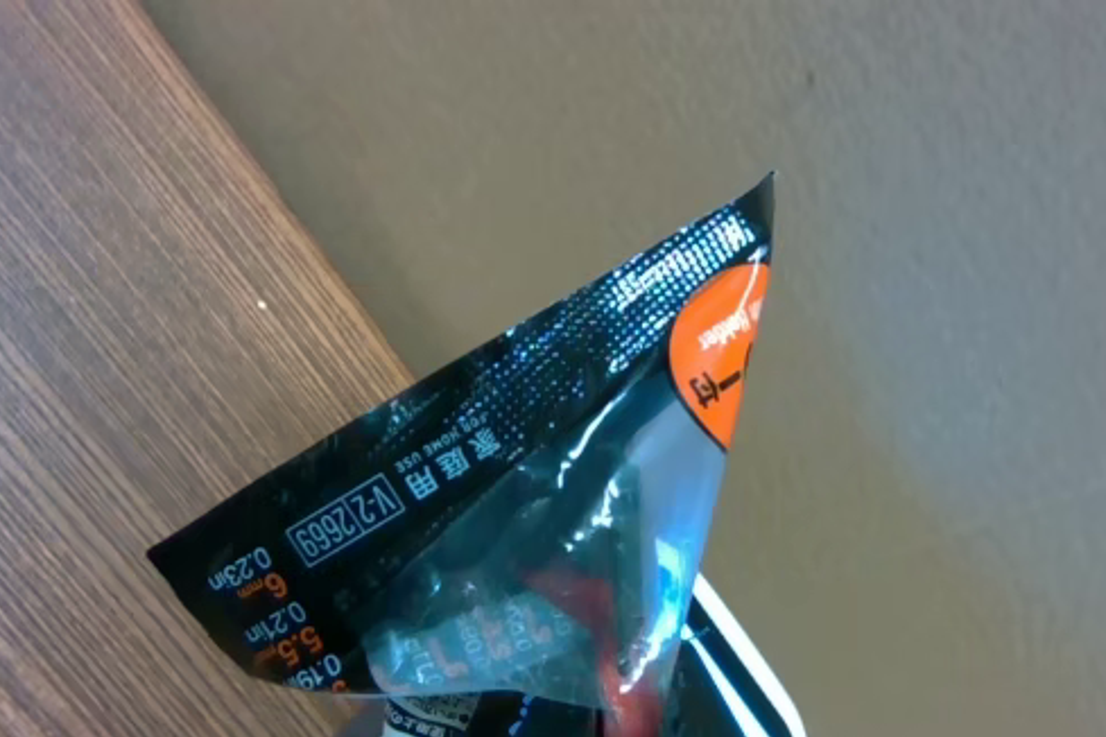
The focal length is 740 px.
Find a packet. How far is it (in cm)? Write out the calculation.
Location: (455, 557)
Endpoints: (456, 362), (662, 708)
Size in pixels = √((662 - 456)² + (708 - 362)²) = 403 px
Real size ≈ 4.3 cm
Depth = focal length × real size / size in pixels = 740 × 4.3 / 403 = 7.9 cm
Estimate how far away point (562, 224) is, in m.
0.23
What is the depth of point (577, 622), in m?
0.08
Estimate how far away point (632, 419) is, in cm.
7.9
